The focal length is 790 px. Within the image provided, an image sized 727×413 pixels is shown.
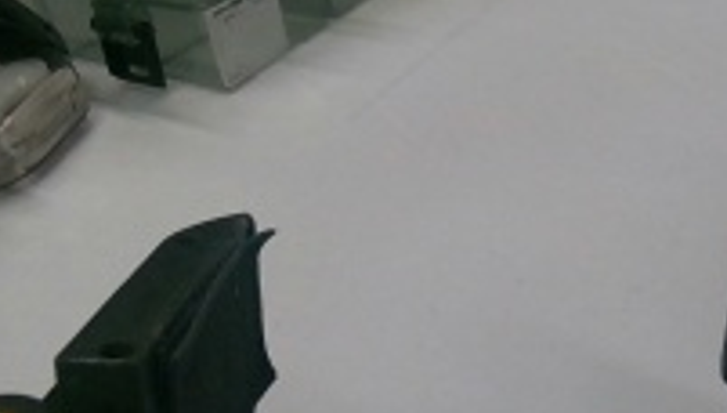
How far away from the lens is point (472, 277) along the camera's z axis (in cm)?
19.0

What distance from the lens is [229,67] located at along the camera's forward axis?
11.27 inches

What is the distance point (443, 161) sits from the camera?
232mm

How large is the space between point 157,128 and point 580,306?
0.543ft

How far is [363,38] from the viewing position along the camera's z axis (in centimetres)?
31.1

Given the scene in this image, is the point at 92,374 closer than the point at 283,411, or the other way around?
the point at 92,374

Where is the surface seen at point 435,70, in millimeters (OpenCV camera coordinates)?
(26, -47, 279)

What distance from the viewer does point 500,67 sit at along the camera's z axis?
0.901ft

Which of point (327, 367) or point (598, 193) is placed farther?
point (598, 193)

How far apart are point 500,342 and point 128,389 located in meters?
0.116

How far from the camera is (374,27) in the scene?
318 mm

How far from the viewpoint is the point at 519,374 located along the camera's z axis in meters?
0.163

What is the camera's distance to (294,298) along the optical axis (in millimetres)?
196

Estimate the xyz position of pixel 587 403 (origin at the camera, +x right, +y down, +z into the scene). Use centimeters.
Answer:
(4.5, 4.0, 15.4)

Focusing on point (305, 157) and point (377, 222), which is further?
point (305, 157)

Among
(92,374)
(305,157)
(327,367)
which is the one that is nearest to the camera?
(92,374)

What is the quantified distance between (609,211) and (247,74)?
0.149 metres

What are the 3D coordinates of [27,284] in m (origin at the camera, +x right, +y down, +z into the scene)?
(-0.090, 0.021, 0.220)

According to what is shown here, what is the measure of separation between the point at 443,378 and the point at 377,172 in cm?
8.3

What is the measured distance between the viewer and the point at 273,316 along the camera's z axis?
0.191m

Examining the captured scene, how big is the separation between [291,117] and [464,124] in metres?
0.060

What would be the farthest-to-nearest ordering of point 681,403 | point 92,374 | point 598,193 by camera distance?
point 598,193 > point 681,403 > point 92,374

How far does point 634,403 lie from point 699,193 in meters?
0.074
